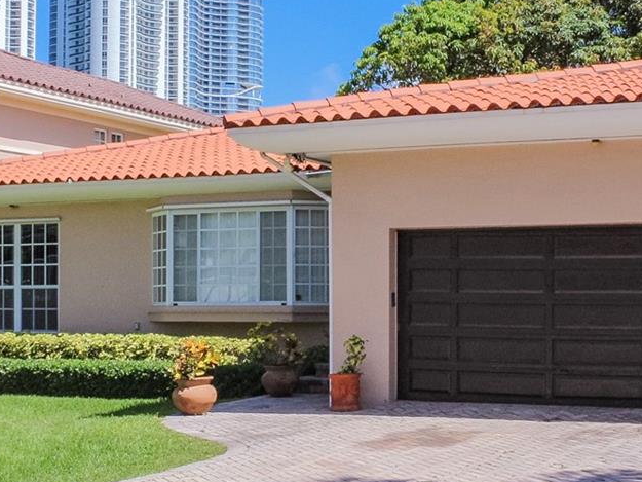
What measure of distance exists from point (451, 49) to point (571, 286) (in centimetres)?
1739

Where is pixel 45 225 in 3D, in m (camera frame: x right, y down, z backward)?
(-4.74, -0.26, -19.33)

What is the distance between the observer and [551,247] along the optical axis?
13.4 m

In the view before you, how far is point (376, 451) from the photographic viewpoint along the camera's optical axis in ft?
34.7

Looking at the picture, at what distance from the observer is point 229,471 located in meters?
9.73

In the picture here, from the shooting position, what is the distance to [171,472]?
9.73m

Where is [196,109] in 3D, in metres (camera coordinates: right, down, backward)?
(-4.10, -4.33, -37.02)

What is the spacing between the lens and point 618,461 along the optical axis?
9734mm

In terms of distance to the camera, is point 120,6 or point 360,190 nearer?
point 360,190

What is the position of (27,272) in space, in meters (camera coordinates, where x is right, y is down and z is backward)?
(-5.12, 0.56, -19.54)

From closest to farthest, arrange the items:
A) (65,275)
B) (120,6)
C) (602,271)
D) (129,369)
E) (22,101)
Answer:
(602,271), (129,369), (65,275), (22,101), (120,6)

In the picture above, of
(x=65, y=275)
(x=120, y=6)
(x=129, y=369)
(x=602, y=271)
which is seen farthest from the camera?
(x=120, y=6)

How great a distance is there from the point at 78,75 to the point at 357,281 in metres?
22.4

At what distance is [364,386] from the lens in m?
14.2

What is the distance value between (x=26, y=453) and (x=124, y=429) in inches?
70.6

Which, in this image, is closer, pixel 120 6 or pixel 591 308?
pixel 591 308

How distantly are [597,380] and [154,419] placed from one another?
5.27 metres

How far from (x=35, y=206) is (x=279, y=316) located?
512 centimetres

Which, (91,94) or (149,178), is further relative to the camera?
(91,94)

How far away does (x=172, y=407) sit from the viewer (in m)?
14.5

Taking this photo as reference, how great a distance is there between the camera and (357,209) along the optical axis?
14.2 m

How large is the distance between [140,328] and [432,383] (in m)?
6.06

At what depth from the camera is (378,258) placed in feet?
46.1
